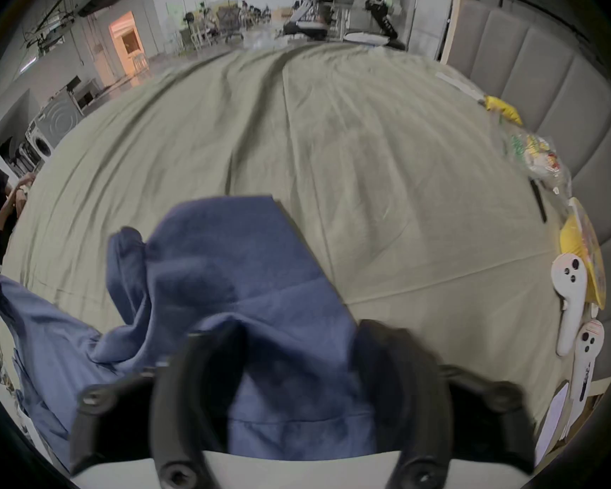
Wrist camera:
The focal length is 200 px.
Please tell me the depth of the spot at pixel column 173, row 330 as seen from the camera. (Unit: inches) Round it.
Roughly 6 in from the viewpoint.

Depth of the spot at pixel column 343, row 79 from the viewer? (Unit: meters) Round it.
Close to 0.26 m.

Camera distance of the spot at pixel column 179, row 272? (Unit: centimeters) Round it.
The camera is 16 cm from the spot at pixel column 179, row 272.

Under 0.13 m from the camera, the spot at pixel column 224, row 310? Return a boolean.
false

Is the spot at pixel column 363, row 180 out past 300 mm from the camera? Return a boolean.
false

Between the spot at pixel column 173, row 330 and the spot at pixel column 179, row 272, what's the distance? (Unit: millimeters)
I'd say 55 mm.

